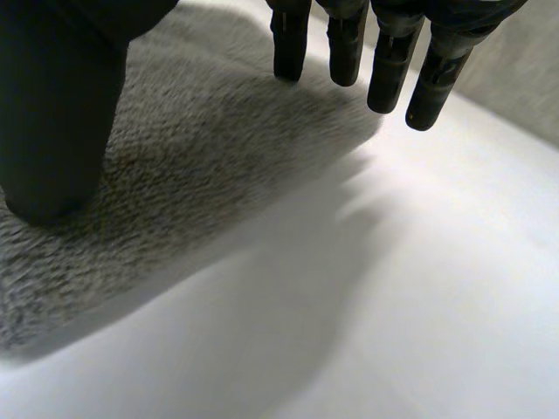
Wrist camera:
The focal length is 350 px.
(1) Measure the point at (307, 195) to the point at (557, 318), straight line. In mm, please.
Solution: 152
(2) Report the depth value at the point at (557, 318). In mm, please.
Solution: 186
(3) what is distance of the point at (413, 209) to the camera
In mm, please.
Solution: 226
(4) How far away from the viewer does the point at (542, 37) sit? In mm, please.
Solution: 476
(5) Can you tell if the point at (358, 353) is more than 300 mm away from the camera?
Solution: No
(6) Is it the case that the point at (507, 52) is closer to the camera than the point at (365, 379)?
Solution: No
